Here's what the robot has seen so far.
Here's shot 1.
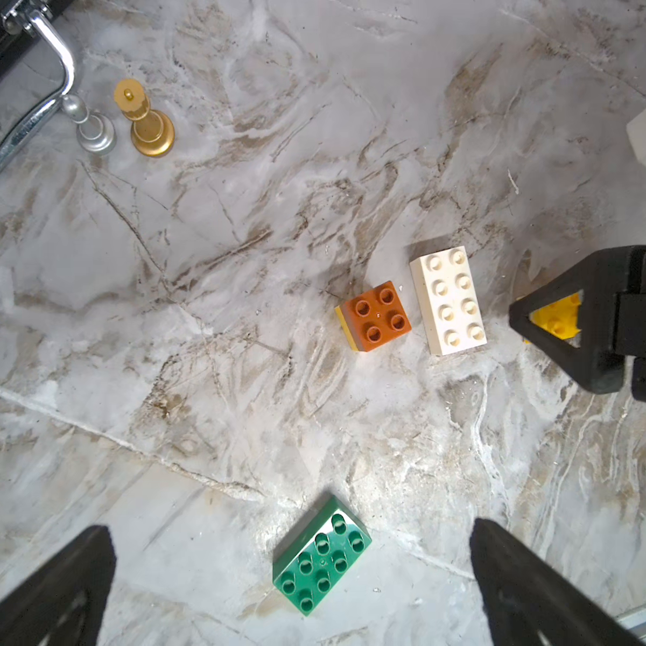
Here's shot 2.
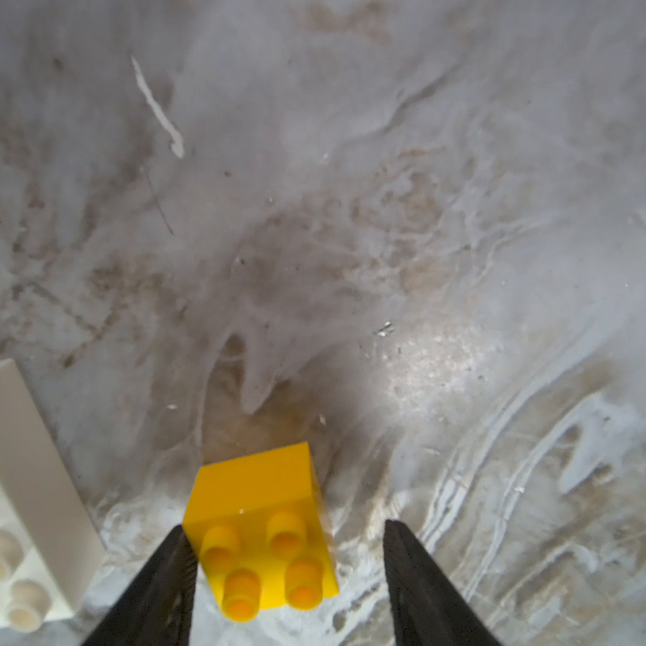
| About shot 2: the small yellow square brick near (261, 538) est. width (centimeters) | 3 |
